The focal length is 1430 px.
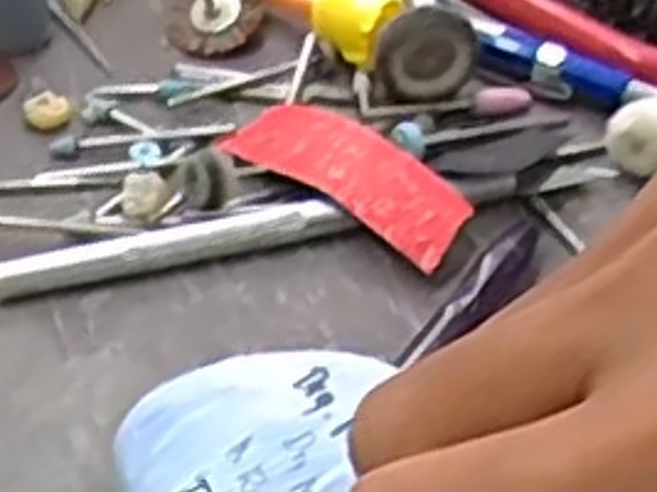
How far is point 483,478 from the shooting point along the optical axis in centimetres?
16.1

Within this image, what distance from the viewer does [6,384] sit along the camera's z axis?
279mm

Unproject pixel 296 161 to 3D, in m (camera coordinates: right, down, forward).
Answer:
(-0.007, -0.019, 0.316)

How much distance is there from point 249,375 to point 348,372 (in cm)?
1.7

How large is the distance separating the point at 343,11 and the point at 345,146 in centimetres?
4.6

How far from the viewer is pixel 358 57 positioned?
1.138 ft

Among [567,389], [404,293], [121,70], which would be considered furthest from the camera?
[121,70]

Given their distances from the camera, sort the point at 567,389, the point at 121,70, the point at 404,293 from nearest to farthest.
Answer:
the point at 567,389, the point at 404,293, the point at 121,70

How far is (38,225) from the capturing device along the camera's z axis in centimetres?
30.4

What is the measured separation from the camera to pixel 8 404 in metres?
0.276

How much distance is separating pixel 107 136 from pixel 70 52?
0.109 feet

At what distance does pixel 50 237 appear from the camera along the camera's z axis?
305mm

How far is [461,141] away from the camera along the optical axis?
33.3 centimetres

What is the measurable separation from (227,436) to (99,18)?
159mm

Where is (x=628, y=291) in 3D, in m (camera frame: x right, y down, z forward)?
(0.035, 0.005, 0.168)

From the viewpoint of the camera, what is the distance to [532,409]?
0.564 ft

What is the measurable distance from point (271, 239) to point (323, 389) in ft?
0.240

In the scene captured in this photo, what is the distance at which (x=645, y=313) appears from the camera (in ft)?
0.542

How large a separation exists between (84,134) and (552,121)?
111 millimetres

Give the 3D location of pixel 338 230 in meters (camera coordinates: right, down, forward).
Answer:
(0.002, -0.003, 0.310)

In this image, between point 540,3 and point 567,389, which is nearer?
point 567,389

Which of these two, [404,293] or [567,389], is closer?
[567,389]
